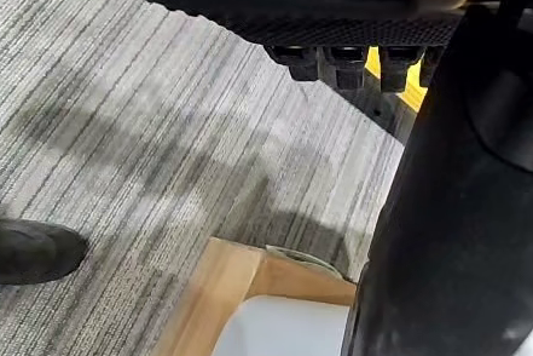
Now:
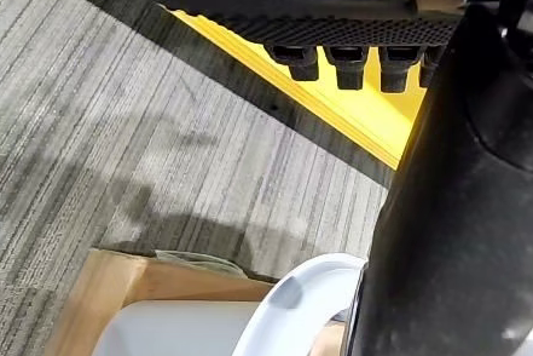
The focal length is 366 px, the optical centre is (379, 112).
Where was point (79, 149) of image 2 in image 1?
[208, 141]
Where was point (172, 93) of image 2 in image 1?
[288, 94]
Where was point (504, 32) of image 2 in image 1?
on the gripper
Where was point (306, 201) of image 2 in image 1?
hidden
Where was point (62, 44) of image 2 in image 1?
[200, 42]
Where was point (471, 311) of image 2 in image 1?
on the gripper
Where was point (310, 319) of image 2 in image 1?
hidden
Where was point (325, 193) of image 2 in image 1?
hidden
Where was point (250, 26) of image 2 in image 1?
on the gripper
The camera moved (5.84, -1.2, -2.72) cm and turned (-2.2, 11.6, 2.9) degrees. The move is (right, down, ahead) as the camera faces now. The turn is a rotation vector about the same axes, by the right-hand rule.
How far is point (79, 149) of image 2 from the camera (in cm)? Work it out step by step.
Same point in image 1: (208, 141)
Lens distortion: small
Corrected for the turn = (208, 141) rotated by (2.2, -11.6, -2.9) degrees = (109, 141)
Disparity in x = 109 - 79 = 30 px
Pixels from centre = 109 - 379 = -270 px
Depth = (focal length · move right - pixels from centre · move ahead) / disparity = (366 · 5.84 - (-270) · (-2.72)) / 30 = (2137.44 - 734.4) / 30 = 1403.04 / 30 = 46.8 cm
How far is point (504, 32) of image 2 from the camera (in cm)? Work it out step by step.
Same point in image 1: it moves with the camera, so can't triangulate
Depth by eye ≈ 5.7 cm
